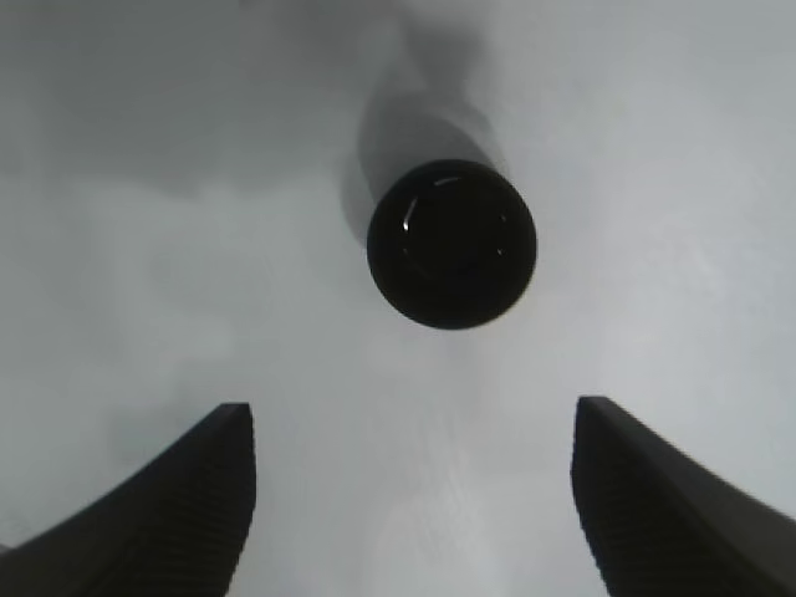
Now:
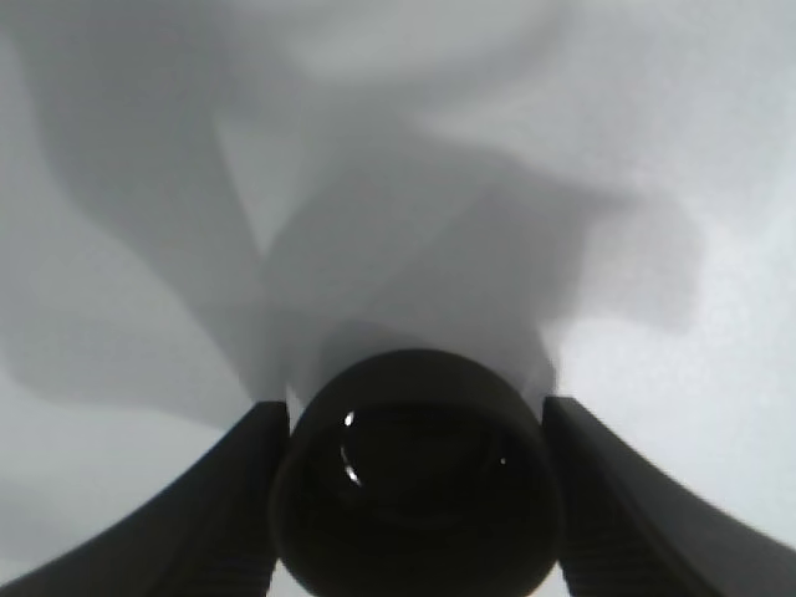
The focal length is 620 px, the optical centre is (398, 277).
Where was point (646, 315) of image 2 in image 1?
[584, 160]
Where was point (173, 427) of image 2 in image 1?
[286, 236]
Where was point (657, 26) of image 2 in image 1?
out of view
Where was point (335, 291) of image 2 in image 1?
[392, 143]
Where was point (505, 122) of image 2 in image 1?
[497, 34]
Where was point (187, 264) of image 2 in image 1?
[303, 124]
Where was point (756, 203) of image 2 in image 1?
[649, 86]
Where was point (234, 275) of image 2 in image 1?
[331, 132]
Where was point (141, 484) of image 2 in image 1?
[262, 277]
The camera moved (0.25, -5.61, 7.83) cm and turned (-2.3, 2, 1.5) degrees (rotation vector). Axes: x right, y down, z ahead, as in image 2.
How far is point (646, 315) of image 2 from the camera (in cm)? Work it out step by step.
In image 1: (584, 160)
Lens distortion: small
Without the rotation = (584, 160) rotated by (2.3, -2, -1.5) degrees = (559, 131)
Disparity in y = 131 - 315 = -184 px
Pixels from centre = 131 - 277 = -146 px
Depth = (focal length · move down - pixels from centre · move ahead) / disparity = (620 · (-5.61) - (-146) · 7.83) / (-184) = (-3478.2 - (-1143.18)) / (-184) = -2335.02 / (-184) = 12.7 cm
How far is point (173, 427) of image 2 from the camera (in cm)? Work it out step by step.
In image 1: (286, 236)
Lens distortion: small
Without the rotation = (286, 236) rotated by (2.3, -2, -1.5) degrees = (262, 214)
Disparity in y = 214 - 427 = -213 px
Pixels from centre = 214 - 277 = -63 px
Depth = (focal length · move down - pixels from centre · move ahead) / disparity = (620 · (-5.61) - (-63) · 7.83) / (-213) = (-3478.2 - (-493.29)) / (-213) = -2984.91 / (-213) = 14.0 cm
